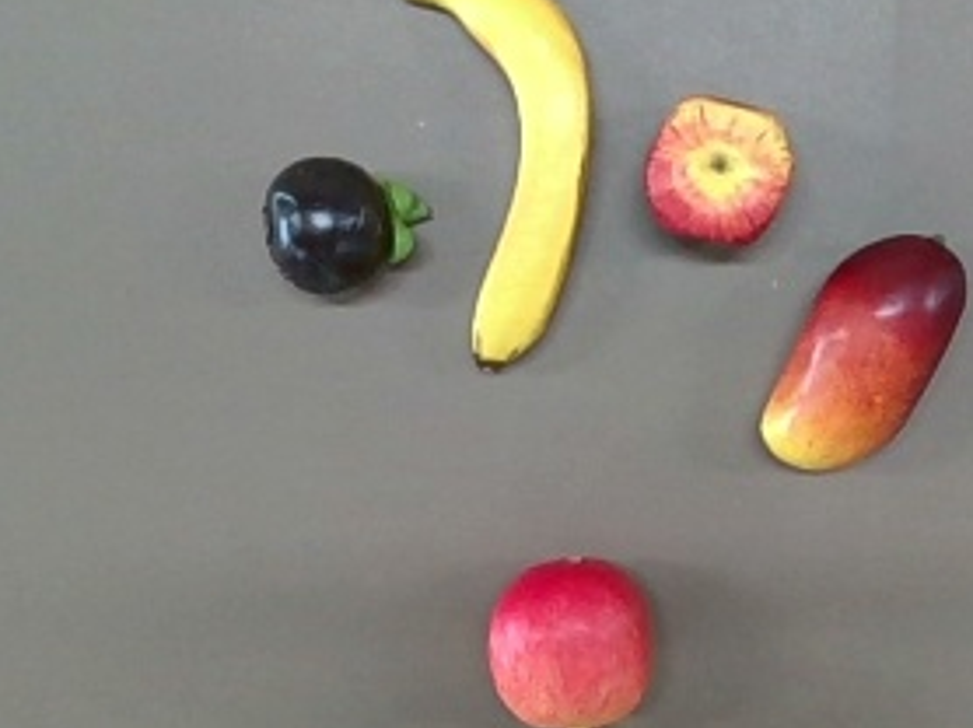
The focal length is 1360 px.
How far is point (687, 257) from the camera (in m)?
0.653
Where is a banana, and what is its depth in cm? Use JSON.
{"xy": [505, 15], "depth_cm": 62.1}
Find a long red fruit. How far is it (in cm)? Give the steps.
Position in the image: (887, 313)
Endpoints: (807, 470), (923, 239)
Size in pixels = √((923 − 807)² + (470 − 239)²) = 258 px
True size ≈ 11.7 cm
Distance = focal length × true size ÷ size in pixels = 1360 × 11.7 ÷ 258 = 61.7 cm
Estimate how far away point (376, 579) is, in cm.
65.9
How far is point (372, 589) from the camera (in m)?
0.659
